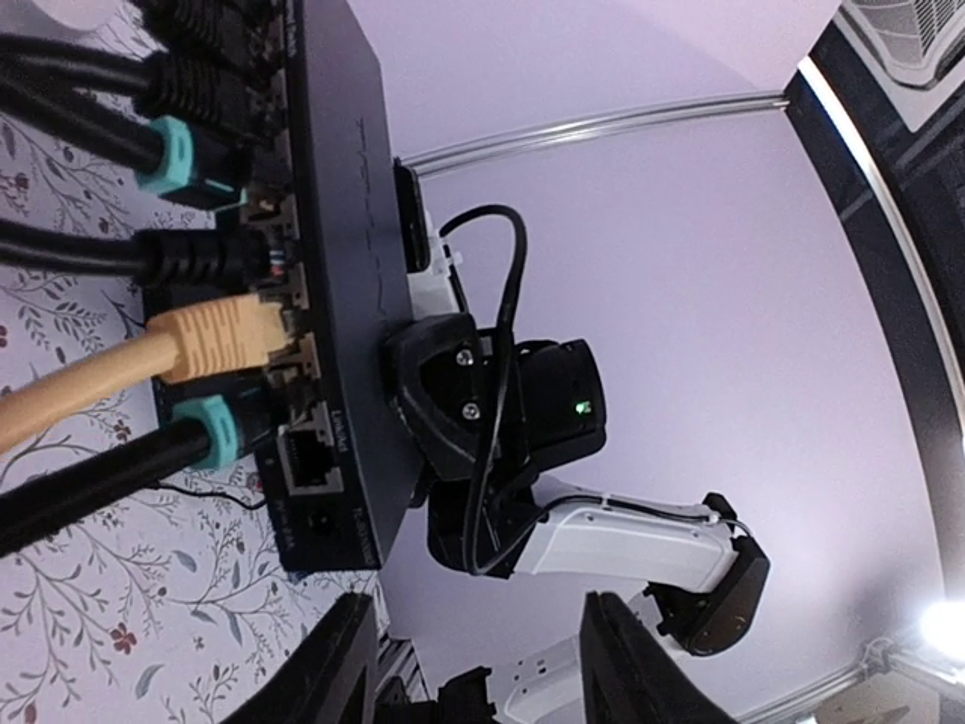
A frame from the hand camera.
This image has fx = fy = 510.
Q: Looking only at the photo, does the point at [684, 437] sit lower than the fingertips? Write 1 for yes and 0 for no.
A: 0
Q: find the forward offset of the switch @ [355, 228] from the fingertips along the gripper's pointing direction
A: 6.7 cm
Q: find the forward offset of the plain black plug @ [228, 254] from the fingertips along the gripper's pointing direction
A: 1.7 cm
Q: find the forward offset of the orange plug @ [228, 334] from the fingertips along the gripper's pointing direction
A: 1.0 cm
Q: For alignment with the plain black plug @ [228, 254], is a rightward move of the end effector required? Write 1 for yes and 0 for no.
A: 0
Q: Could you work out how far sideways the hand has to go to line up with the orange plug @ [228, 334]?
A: 4.2 cm to the left
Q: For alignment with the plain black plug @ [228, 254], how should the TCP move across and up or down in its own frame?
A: 4.3 cm to the left and 6.8 cm up
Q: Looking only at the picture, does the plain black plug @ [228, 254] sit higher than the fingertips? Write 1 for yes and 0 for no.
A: 1
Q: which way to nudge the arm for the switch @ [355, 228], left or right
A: left
